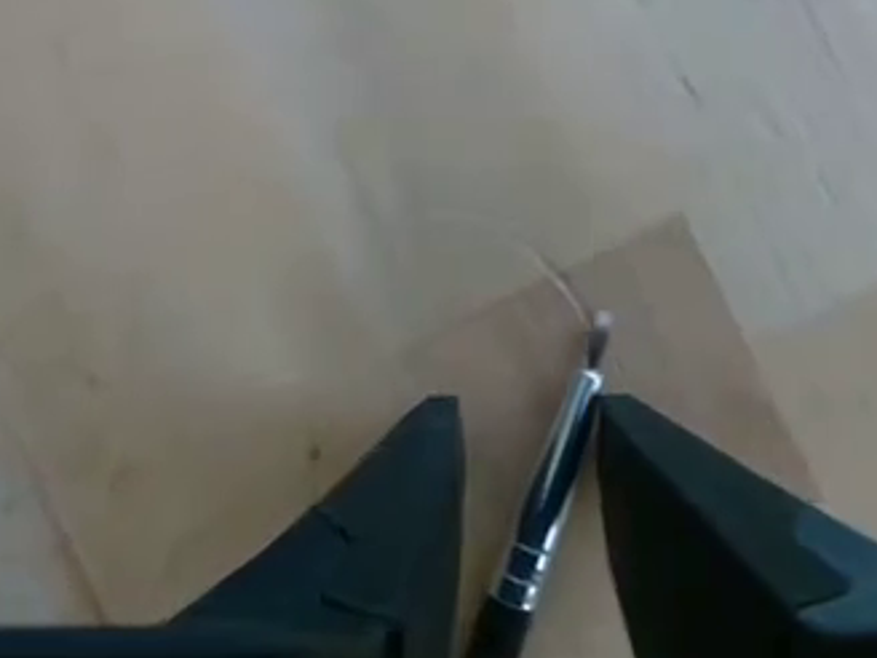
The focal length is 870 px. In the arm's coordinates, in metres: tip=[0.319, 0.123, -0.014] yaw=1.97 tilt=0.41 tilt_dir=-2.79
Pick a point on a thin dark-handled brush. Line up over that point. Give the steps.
Thin dark-handled brush: at (549, 474)
Where the gripper would land: (544, 438)
Offset right in the picture: about 0.000 m
Offset up in the picture: about -0.004 m
Picture right, in the arm's axes = (cos(yaw), sin(yaw)) = (cos(1.97), sin(1.97)) = (-0.389, 0.921)
Picture up, in the arm's axes = (-sin(yaw), cos(yaw)) = (-0.921, -0.389)
Move = offset right * picture right + offset up * picture up = 0.000 * (-0.389, 0.921) + (-0.004) * (-0.921, -0.389) = (0.004, 0.002) m
Target = tip + move = (0.319, 0.123) + (0.004, 0.002) = (0.323, 0.125) m
Length of the move = sqrt(0.004^2 + 0.002^2) = 0.004 m
Already lined up (within 0.02 m)? 0.004 < 0.02, so yes
